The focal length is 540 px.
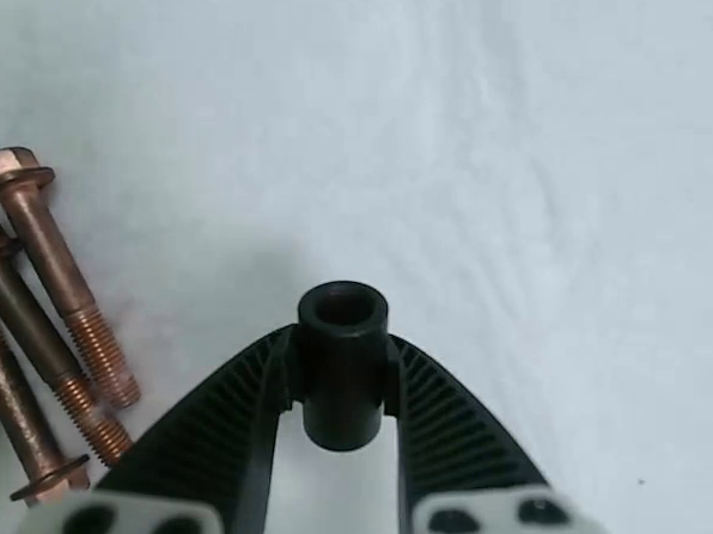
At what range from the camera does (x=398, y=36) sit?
14.3 cm

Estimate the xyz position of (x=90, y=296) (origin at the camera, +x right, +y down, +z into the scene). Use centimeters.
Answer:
(-7.3, 0.8, 14.9)

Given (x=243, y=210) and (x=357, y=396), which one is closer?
(x=357, y=396)

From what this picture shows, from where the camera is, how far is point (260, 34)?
0.479 feet

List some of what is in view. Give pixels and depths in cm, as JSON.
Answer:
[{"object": "black held sleeve", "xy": [343, 384], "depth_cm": 12.1}, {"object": "bolts", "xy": [38, 330], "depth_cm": 14.7}]

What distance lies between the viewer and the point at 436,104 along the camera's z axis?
14.3 cm

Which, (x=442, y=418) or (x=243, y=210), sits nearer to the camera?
(x=442, y=418)

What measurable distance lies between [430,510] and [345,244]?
0.277ft

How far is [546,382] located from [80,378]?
0.419ft

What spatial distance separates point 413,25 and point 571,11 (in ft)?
0.132

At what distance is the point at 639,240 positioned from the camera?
0.140m

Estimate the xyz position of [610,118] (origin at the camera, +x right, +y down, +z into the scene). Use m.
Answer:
(0.065, -0.038, 0.139)

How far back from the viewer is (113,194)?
153 mm

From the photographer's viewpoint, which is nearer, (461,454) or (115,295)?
(461,454)

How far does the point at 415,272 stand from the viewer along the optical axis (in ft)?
0.481

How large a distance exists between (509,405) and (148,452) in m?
0.095

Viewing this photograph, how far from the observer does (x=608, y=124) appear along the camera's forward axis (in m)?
0.139

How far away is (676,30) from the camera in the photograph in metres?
0.136
